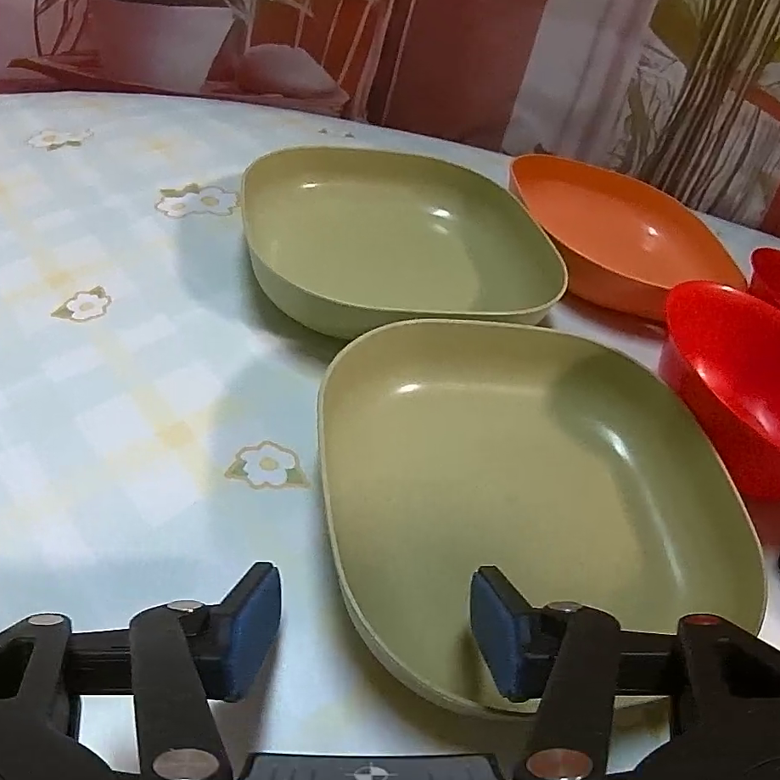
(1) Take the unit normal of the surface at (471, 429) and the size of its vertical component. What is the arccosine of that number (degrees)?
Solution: 7
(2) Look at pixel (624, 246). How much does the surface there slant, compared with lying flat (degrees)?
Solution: 8
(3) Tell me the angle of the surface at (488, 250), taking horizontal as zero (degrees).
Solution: 41
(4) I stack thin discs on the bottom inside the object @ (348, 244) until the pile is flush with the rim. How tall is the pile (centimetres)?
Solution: 2.9
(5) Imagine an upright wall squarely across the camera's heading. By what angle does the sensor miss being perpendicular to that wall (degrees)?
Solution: 47
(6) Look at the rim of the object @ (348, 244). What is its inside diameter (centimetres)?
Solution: 14.9
